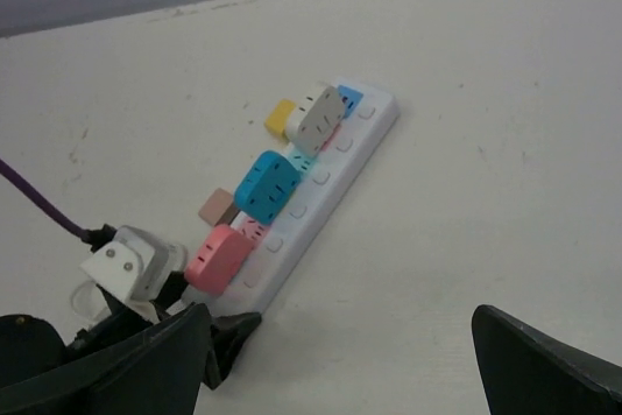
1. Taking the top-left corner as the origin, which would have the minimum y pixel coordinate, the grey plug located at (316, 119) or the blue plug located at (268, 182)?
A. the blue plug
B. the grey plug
B
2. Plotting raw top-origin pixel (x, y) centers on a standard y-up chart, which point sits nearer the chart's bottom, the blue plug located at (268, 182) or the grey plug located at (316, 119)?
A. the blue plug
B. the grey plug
B
